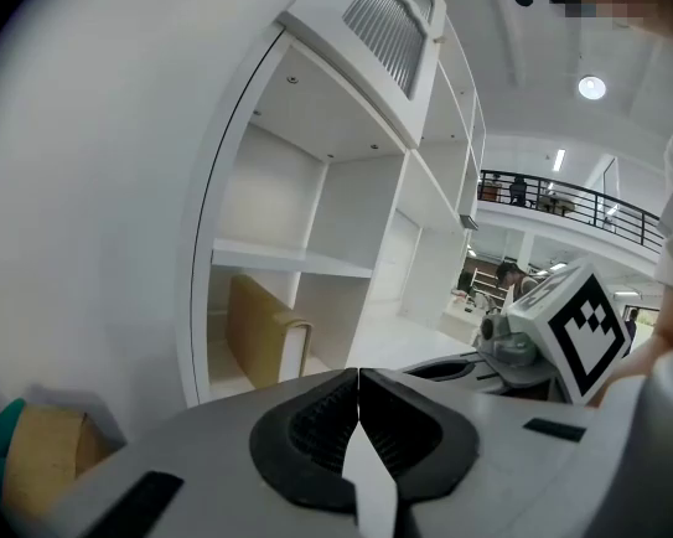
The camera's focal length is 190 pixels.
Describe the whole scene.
A gripper with dark jaws is in front of a tall white shelving unit, which is mostly empty apart from a tan item on a lower shelf. To the right, a white cube with a black-and-white marker pattern is close to the camera. Behind it is a bright interior with an upper level behind a dark railing and a few people in the distance.
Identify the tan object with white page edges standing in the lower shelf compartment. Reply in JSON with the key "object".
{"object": "book"}
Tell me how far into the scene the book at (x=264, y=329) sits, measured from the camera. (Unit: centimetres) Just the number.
26.7
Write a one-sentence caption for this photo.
A black-jawed gripper points towards a white shelving unit in a bright, open indoor space.
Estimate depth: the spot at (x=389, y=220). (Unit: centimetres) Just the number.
32.9
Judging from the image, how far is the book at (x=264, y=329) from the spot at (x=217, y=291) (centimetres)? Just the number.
19.1
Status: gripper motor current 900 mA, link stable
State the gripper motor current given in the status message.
The gripper motor current is 900 mA.
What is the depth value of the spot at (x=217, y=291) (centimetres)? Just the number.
37.7
